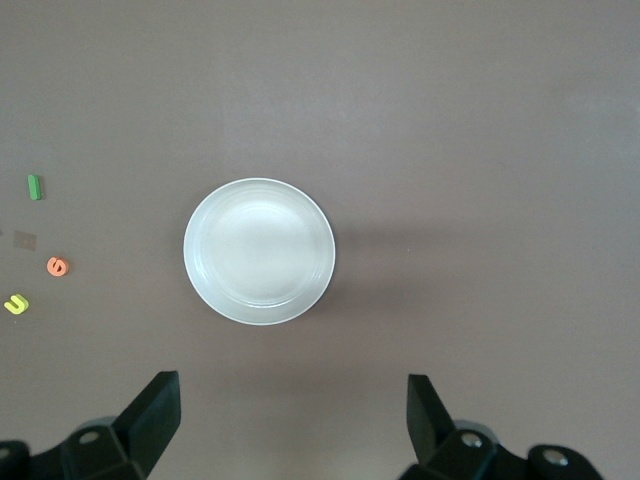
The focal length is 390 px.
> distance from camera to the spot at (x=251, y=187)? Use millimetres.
About 504 mm.
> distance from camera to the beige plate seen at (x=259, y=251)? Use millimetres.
About 528 mm.
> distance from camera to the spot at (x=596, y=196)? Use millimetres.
About 521 mm.
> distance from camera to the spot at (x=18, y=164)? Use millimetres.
About 509 mm.
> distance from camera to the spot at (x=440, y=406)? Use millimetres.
About 124 mm.
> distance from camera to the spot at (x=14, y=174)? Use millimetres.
About 511 mm.
